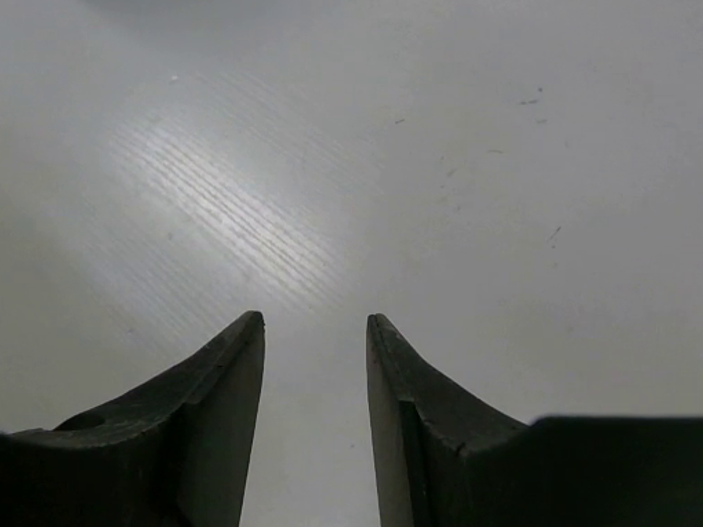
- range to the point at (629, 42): 341 mm
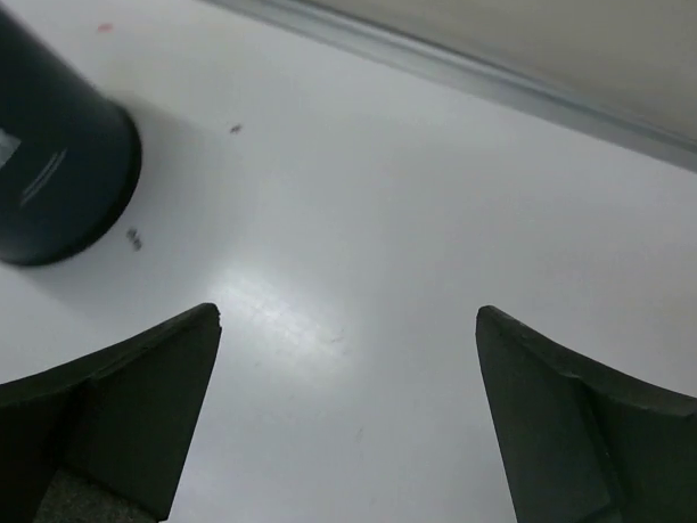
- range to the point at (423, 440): 385 mm
